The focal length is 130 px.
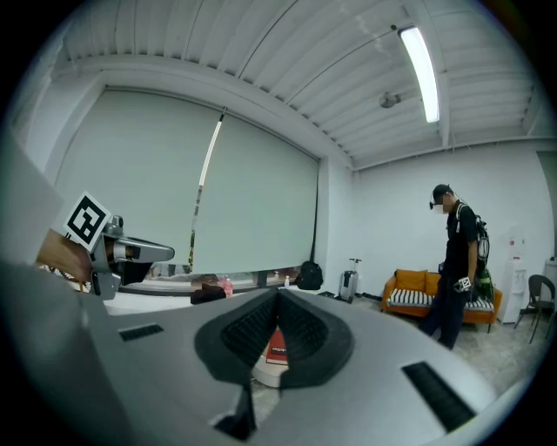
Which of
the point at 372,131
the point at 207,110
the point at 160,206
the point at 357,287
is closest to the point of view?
the point at 160,206

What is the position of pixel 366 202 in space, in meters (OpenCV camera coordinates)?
(1.773, -0.444, 2.428)

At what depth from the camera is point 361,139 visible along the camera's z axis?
1908 millimetres

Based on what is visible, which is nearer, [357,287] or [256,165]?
[256,165]

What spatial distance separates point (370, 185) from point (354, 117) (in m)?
1.43

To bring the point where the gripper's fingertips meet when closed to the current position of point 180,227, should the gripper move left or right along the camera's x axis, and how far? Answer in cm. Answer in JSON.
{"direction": "left", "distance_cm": 91.7}

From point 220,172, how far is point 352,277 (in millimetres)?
2512

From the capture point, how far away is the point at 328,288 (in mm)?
1934

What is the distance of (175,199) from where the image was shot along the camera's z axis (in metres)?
1.00

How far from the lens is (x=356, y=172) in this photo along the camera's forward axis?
103.51 inches

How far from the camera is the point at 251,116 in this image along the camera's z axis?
1414 millimetres

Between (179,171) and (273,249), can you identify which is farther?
(273,249)

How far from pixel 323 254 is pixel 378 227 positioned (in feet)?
4.25

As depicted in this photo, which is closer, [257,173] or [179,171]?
[179,171]

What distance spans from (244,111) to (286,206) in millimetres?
1375

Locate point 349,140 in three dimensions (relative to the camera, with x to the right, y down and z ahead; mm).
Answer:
(1245, -1529, 2010)

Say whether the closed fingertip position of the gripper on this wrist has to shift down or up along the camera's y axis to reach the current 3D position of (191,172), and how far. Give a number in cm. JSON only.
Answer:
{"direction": "up", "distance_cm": 56.1}

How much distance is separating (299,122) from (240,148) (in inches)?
37.58

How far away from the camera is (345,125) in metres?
1.70

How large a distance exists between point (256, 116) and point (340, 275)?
285.1cm

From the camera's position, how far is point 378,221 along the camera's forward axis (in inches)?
86.70

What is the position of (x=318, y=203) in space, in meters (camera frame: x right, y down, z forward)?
(0.632, -0.347, 2.154)

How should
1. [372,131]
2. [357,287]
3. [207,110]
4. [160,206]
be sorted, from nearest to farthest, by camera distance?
[160,206] < [207,110] < [372,131] < [357,287]

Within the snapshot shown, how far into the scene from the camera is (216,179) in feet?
4.01

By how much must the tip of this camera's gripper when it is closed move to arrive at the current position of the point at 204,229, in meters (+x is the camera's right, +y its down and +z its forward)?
(-0.726, 0.001, 1.039)

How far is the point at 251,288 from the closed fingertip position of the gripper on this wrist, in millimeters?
1611

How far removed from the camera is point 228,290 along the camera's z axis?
1.25 m
